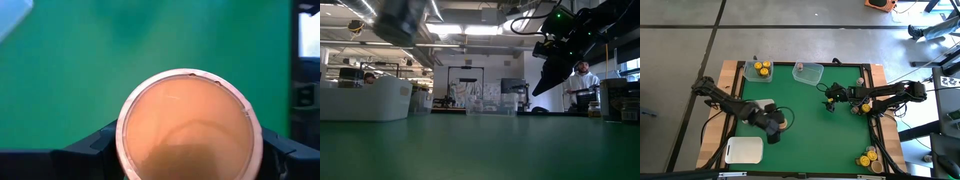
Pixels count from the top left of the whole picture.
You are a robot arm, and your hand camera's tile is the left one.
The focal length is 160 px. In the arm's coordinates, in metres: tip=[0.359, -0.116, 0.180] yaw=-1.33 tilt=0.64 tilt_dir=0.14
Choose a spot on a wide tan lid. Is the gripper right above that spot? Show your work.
Wide tan lid: at (189, 124)
Where the gripper would land: (176, 119)
Gap right in the image ~ 0.002 m
Gap up in the image ~ -0.006 m
Image right, in the arm's axes = (cos(yaw), sin(yaw)) = (cos(-1.33), sin(-1.33)) = (0.238, -0.971)
Image up, in the arm's axes = (-sin(yaw), cos(yaw)) = (0.971, 0.238)
Move = gap right * image right + gap up * image up = 0.002 * (0.238, -0.971) + (-0.006) * (0.971, 0.238) = (-0.005, -0.003) m
Goal = tip + move = (0.359, -0.116) + (-0.005, -0.003) = (0.354, -0.119) m
Length of the move = sqrt((-0.005)**2 + (-0.003)**2) = 0.006 m
Lined up (within 0.02 m)? 0.006 < 0.02, so yes
